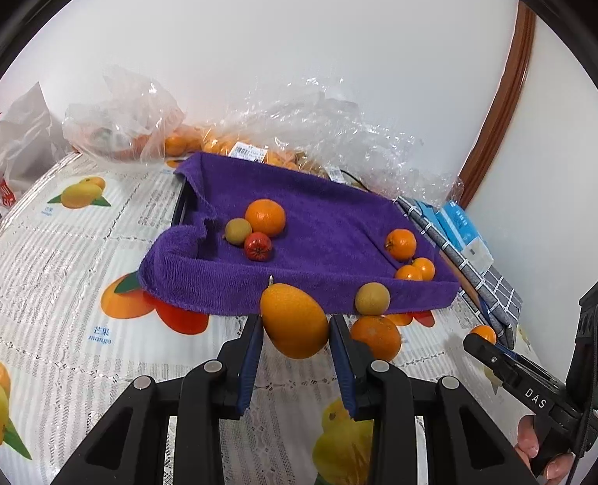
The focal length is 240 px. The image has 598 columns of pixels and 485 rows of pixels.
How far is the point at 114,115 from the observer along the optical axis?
0.610 ft

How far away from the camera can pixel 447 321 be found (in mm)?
248

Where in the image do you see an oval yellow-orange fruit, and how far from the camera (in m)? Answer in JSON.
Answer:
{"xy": [294, 329], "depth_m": 0.109}

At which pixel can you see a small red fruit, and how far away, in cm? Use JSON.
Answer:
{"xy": [257, 246], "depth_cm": 19.7}

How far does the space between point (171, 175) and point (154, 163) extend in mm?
40

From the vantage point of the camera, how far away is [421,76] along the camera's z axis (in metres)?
0.43

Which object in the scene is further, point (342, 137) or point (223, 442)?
point (342, 137)

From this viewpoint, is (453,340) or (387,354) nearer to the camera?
(387,354)

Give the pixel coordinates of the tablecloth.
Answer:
[66, 262]

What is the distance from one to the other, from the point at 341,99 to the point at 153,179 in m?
0.40

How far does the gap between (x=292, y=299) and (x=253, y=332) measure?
0.085 feet

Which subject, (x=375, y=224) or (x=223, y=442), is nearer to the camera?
(x=223, y=442)

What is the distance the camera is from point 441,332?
227mm

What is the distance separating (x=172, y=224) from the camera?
157 millimetres

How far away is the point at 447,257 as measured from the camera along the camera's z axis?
33.0 cm

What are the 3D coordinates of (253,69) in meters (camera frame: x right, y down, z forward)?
(-0.086, -0.335, 0.368)

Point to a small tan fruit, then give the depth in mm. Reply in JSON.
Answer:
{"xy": [238, 230], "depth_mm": 203}

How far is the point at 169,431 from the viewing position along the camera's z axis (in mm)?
81

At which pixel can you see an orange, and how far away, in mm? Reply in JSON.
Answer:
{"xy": [376, 336], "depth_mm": 154}

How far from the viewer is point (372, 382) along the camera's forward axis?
70 millimetres

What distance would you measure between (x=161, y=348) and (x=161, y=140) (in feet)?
0.74

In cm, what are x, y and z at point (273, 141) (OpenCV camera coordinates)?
(-4.4, -17.6, 39.1)

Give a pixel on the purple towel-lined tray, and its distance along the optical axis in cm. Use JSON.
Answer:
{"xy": [331, 224], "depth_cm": 31.5}
